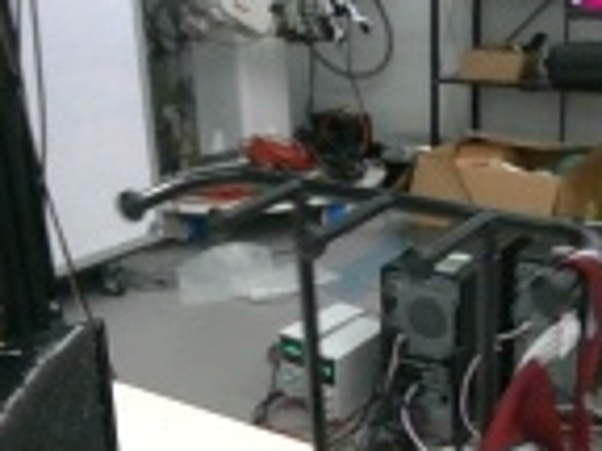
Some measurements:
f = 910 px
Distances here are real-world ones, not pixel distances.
Euclidean the spot at pixel (507, 52)–the spot at pixel (223, 123) - 3.3 feet
depth at the spot at pixel (491, 106) - 11.1 feet
depth at the spot at pixel (223, 123) - 10.9 feet
the spot at pixel (507, 52) depth - 10.4 feet
depth order the spot at pixel (378, 123) vs the spot at pixel (85, 14) - farther - the spot at pixel (378, 123)
